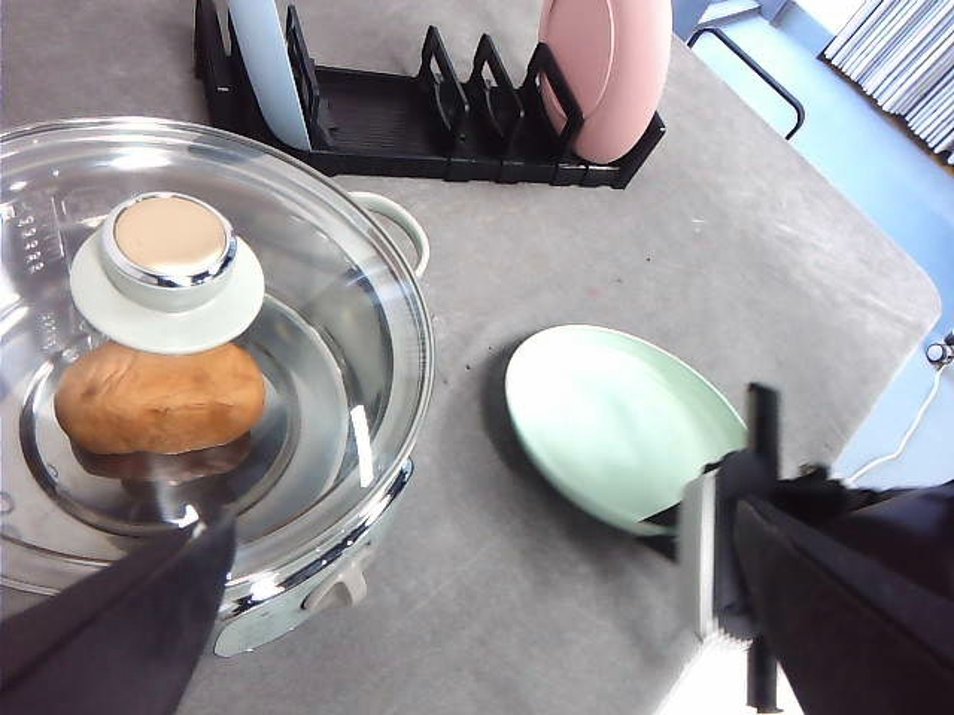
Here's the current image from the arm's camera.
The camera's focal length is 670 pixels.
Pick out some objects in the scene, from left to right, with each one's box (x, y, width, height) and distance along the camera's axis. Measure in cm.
electric cooking pot: [0, 118, 434, 537]; 41.3 cm
brown bread roll: [55, 343, 210, 111]; 31.4 cm
black dish rack: [194, 0, 471, 189]; 63.7 cm
pink plate: [540, 0, 132, 164]; 55.8 cm

